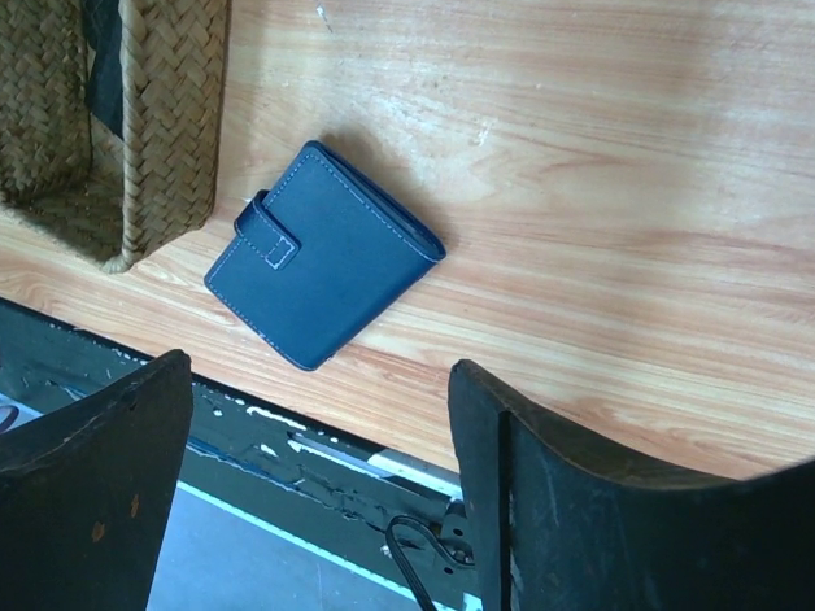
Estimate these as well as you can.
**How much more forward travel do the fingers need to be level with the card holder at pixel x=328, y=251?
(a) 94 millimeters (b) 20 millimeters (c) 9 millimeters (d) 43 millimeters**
a

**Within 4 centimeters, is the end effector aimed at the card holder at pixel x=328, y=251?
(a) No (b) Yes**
a

